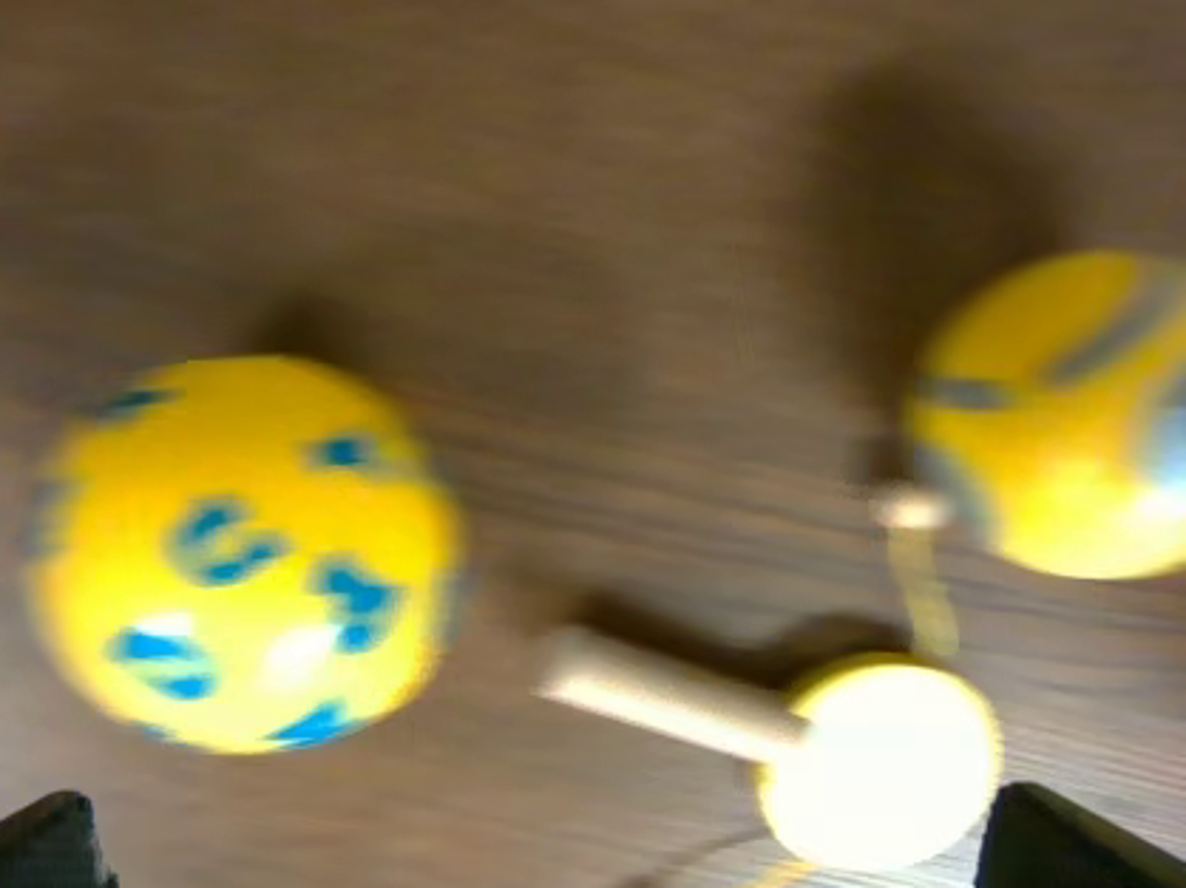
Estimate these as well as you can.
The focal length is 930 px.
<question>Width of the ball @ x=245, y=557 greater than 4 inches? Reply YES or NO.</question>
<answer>NO.</answer>
